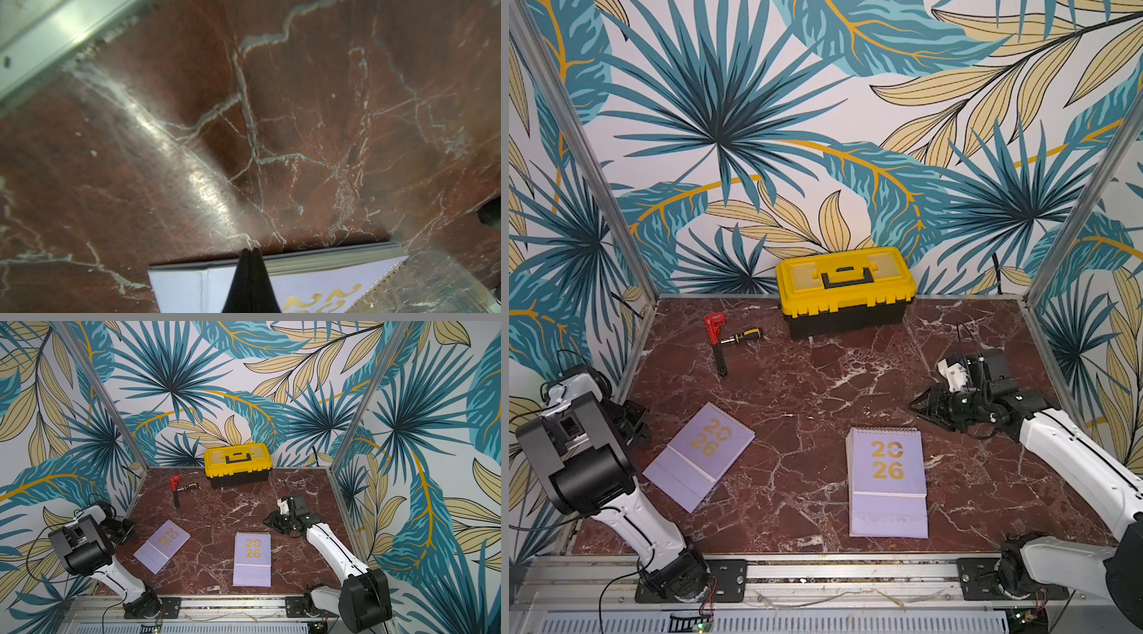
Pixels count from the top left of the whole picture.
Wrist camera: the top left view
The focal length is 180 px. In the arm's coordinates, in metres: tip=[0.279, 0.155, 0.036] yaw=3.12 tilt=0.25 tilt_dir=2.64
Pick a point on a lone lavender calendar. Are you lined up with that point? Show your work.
Lone lavender calendar: pixel (311, 278)
Where the gripper would land: (243, 223)
Gap right in the image ≈ 0.049 m
Gap up in the image ≈ -0.056 m
Image right, in the arm's axes = (cos(yaw), sin(yaw)) = (cos(3.12), sin(3.12)) = (-1.000, 0.022)
Image up, in the arm's axes = (-sin(yaw), cos(yaw)) = (-0.022, -1.000)
Move = gap right * image right + gap up * image up = 0.049 * (-1.000, 0.022) + (-0.056) * (-0.022, -1.000) = (-0.048, 0.057) m
Target = tip + move = (0.279, 0.155) + (-0.048, 0.057) = (0.231, 0.212) m
Distance to move = sqrt((-0.048)^2 + 0.057^2) = 0.075 m
Lined up (within 0.02 m)? 0.075 >= 0.02, so no
